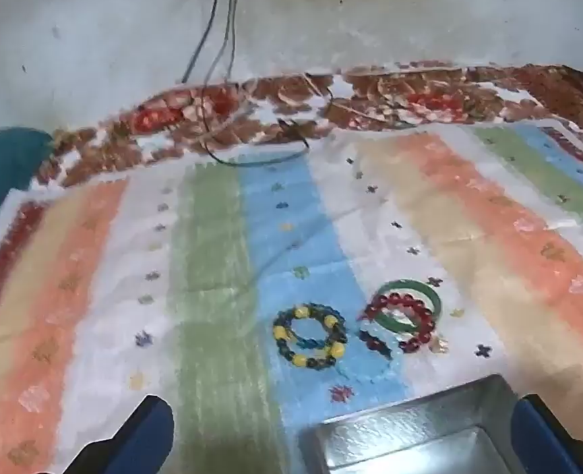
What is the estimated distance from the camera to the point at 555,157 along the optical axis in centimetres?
73.8

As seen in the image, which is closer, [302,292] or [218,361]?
[218,361]

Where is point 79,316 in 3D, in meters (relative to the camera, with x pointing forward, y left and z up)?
(0.461, 0.265, -0.090)

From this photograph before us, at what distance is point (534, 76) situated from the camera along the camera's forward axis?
102.9 centimetres

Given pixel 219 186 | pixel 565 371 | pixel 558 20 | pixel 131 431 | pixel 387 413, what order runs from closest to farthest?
pixel 131 431
pixel 387 413
pixel 565 371
pixel 219 186
pixel 558 20

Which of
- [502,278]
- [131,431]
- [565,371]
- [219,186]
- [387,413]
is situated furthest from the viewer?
[219,186]

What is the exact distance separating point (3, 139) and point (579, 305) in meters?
1.175

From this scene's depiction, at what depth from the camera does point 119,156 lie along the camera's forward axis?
0.873 meters

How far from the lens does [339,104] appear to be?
0.956 meters

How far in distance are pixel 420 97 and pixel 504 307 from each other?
718 mm

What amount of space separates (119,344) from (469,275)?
40.4cm

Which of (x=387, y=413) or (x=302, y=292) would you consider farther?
(x=302, y=292)

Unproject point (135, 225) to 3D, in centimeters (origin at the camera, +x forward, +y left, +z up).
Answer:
(63.1, 25.0, 2.3)

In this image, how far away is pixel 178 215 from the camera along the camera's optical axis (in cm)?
64.1

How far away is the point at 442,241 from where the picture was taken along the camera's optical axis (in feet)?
1.676

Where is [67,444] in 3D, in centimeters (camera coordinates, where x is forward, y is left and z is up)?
(30.8, 21.5, -18.1)

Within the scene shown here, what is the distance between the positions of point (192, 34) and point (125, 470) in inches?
42.67

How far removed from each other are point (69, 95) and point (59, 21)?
215 mm

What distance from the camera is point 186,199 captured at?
679 millimetres

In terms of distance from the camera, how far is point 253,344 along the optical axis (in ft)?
1.319

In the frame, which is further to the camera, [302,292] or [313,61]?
[313,61]

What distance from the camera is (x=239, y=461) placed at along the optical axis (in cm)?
29.0

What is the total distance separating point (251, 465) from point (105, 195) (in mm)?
614
